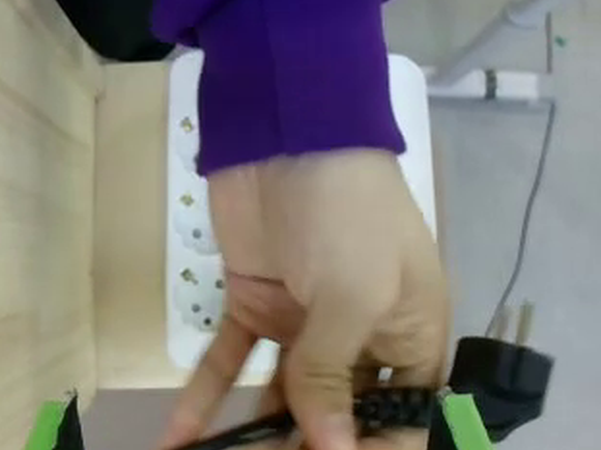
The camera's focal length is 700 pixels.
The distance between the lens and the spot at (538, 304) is 1433 millimeters.
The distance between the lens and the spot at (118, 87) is 413 millimeters.
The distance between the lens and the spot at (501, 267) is 1432 millimeters.
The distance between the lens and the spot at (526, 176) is 1443 millimeters.
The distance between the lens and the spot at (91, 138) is 395 millimeters.
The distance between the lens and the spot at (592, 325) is 1439 millimeters.
